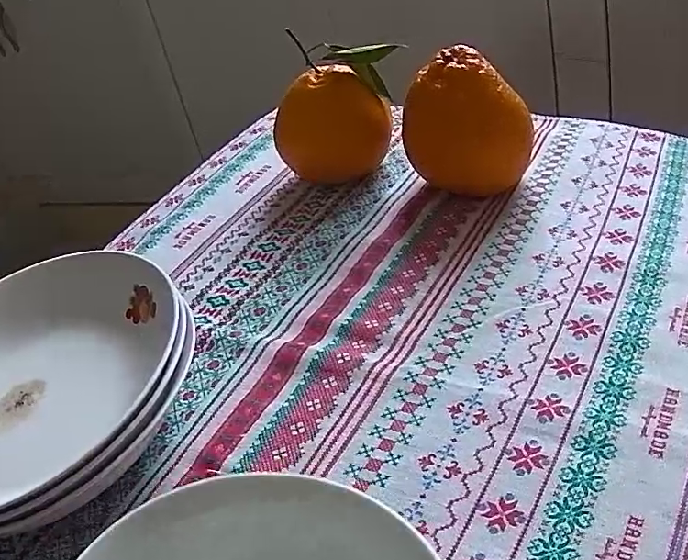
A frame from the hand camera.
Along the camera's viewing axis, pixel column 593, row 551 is 22.0 centimeters out.
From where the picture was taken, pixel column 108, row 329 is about 35.5 centimeters away.
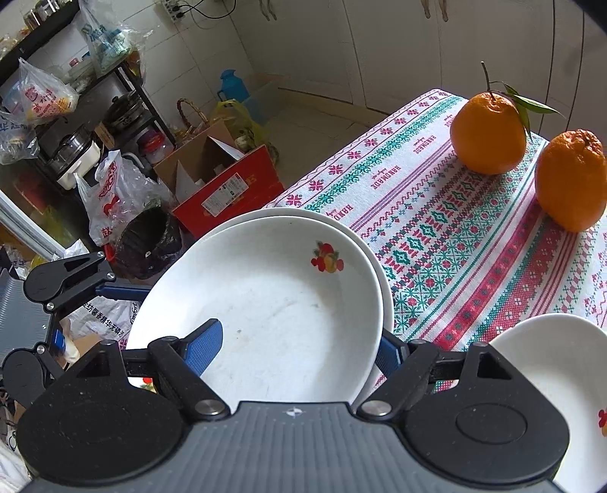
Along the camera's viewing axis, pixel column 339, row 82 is 111.3 centimeters out.
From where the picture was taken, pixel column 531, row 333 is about 12.4 centimeters away.
